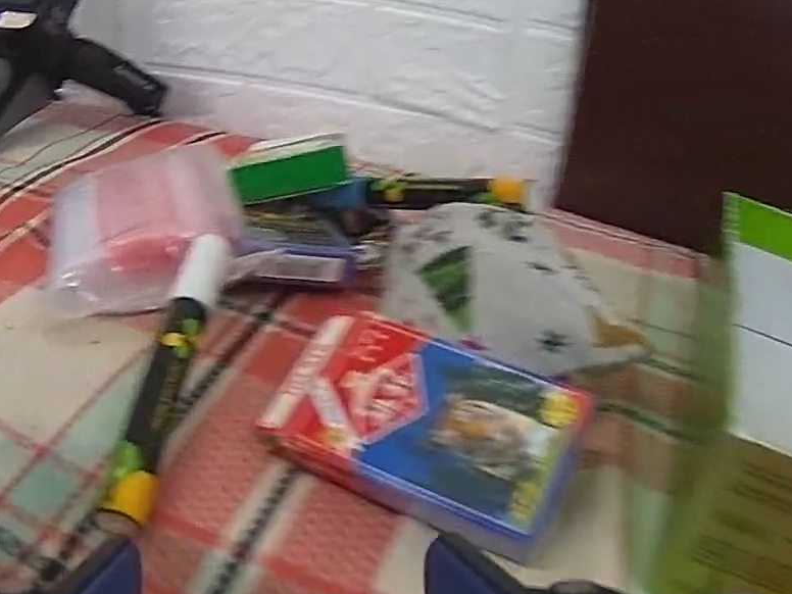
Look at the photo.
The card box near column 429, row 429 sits 0.234 meters from the camera.
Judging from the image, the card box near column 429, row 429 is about 0.096 meters long.
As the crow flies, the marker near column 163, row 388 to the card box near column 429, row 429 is 0.089 meters.
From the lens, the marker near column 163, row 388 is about 0.252 meters away.
